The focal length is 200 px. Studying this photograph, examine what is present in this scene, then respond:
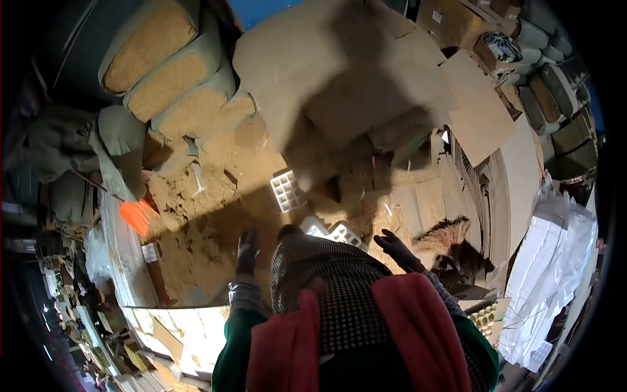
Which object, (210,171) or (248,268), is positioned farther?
(210,171)

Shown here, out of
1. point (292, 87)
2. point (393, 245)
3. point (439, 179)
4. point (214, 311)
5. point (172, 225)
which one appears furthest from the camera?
point (172, 225)

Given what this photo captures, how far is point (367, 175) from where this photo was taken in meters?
1.044

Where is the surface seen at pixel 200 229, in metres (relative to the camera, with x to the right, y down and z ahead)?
(-0.874, 0.311, 1.510)

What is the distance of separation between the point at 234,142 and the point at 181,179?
2.078 ft

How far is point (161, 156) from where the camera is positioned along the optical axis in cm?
132.9

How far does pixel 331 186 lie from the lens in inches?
47.39

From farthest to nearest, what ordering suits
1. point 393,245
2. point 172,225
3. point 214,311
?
point 172,225 → point 214,311 → point 393,245

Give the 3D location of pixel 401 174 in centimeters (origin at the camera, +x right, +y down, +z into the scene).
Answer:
(51.6, -9.8, 98.0)

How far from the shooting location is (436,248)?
1053mm

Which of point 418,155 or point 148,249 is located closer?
point 418,155

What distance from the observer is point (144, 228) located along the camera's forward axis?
1.792 meters

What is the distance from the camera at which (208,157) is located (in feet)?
5.136

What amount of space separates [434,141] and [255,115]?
1.248 metres

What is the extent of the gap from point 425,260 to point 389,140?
938mm

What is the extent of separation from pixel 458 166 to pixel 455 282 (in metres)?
0.740

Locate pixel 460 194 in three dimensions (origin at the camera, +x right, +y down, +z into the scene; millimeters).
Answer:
(1011, 11, 1009)

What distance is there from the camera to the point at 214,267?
4.912ft

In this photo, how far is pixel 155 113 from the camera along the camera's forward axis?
828 millimetres

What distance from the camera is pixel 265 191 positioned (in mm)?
1449

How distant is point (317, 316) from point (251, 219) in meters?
1.280

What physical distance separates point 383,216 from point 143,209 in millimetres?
2406

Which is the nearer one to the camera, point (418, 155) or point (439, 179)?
point (418, 155)
